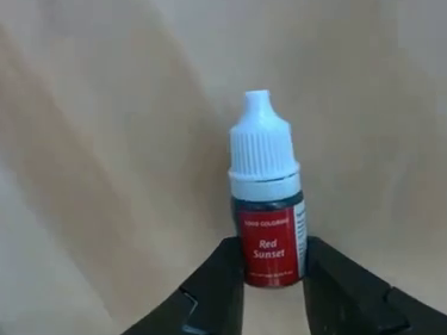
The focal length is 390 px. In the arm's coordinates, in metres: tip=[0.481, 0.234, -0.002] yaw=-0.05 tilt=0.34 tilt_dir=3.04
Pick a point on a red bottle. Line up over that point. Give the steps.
Red bottle: at (267, 215)
Spot straight below the gripper: (280, 261)
Error right in the image ≈ -0.001 m
Error up in the image ≈ 0.019 m
Image right, in the arm's axes = (cos(yaw), sin(yaw)) = (cos(-0.05), sin(-0.05)) = (0.999, -0.050)
Image up, in the arm's axes = (-sin(yaw), cos(yaw)) = (0.050, 0.999)
Move = error right × image right + error up × image up = -0.001 × (0.999, -0.050) + 0.019 × (0.050, 0.999) = (0.000, 0.019) m
Target = tip + move = (0.481, 0.234) + (0.000, 0.019) = (0.481, 0.253) m
Length of the move = √(0.000² + 0.019²) = 0.019 m
Lined up to begin with (within 0.02 m)? 0.019 < 0.02, so yes
